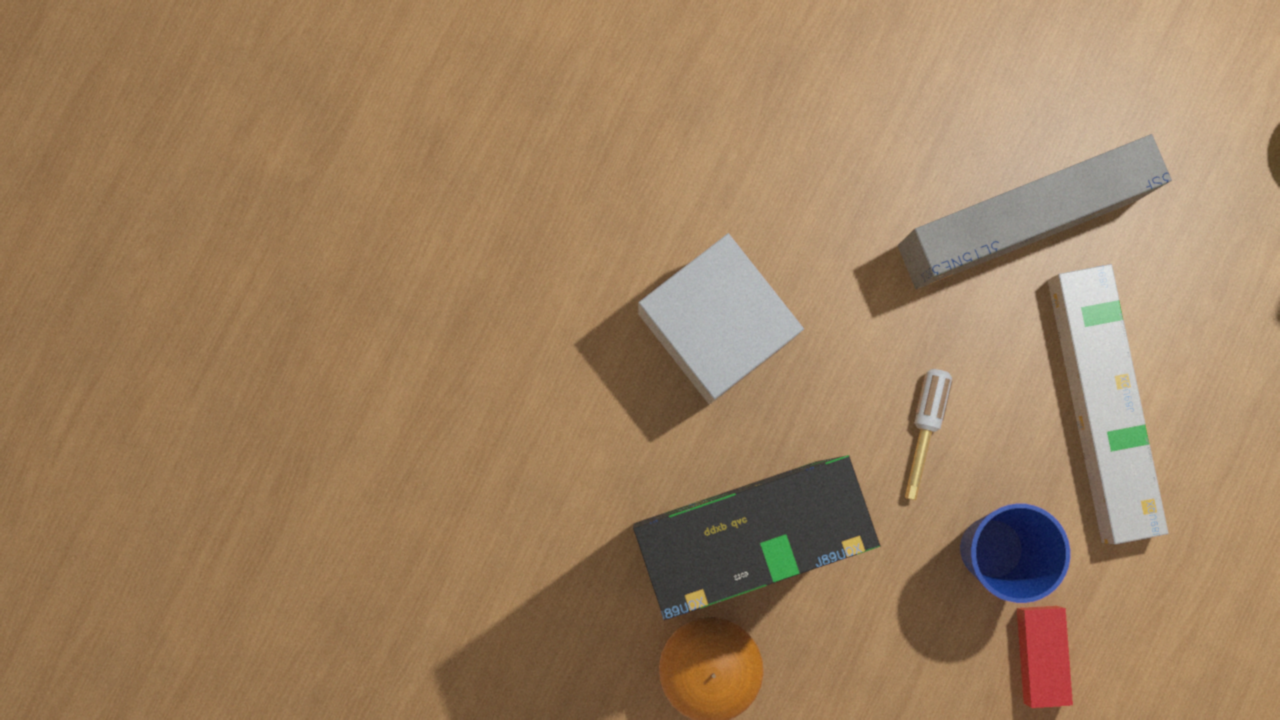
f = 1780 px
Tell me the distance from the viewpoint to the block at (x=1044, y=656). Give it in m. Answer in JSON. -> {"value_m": 1.30}
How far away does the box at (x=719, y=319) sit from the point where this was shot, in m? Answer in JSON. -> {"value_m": 1.26}
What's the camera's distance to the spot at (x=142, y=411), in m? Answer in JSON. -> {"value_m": 1.34}
